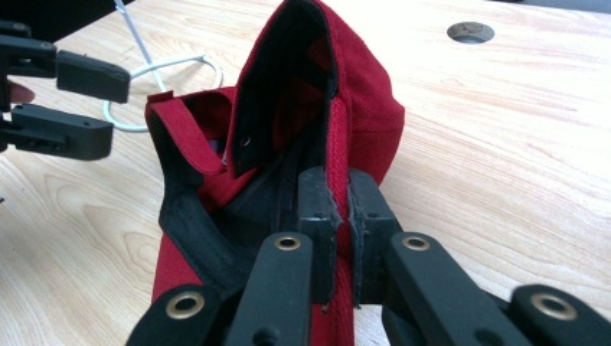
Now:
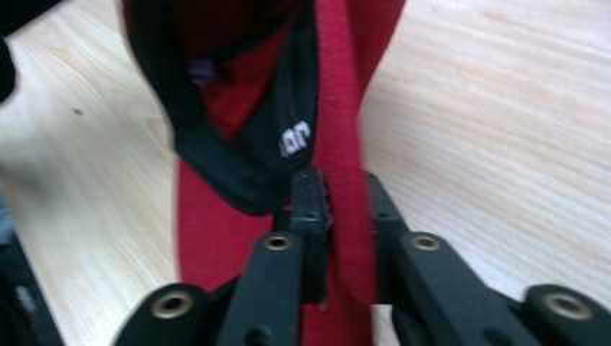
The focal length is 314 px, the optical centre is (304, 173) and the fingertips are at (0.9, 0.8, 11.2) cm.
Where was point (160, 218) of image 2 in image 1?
[97, 316]
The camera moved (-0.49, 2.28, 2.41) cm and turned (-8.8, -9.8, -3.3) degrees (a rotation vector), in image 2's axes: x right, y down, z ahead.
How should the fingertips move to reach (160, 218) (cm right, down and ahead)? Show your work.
Same point in image 1: (97, 316)
Lens distortion: small
With the camera's turn undone = (97, 316) rotated by (8.8, 9.8, 3.3) degrees = (169, 243)
Shift in y = 243 − 218 = 25 px
Pixels from centre = 243 − 173 = 70 px
Depth = (focal length × move down − pixels from centre × move ahead) ÷ shift = (314 × 2.28 − 70 × 2.41) ÷ 25 = (715.92 − 168.7) ÷ 25 = 547.22 ÷ 25 = 21.9 cm
Right of the camera = (x − centre x) × depth ÷ focal length = (160 − 304) × 21.9 ÷ 314 = -10.0 cm
Down from the camera = (y − centre y) × depth ÷ focal length = (218 − 173) × 21.9 ÷ 314 = 3.1 cm
Offset = (right, down, depth) − fingertips = (-10.0, 3.1, 21.9) − (0.9, 0.8, 11.2) = (-10.9, 2.3, 10.7) cm
If I closed now, would that point be between the fingertips? no
